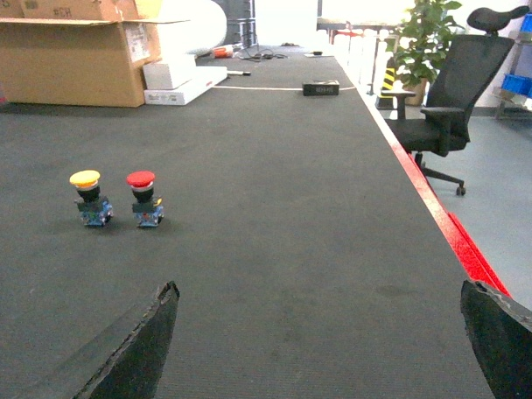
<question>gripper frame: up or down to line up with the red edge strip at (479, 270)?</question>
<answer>down</answer>
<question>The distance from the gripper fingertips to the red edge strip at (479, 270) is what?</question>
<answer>around 432 mm</answer>
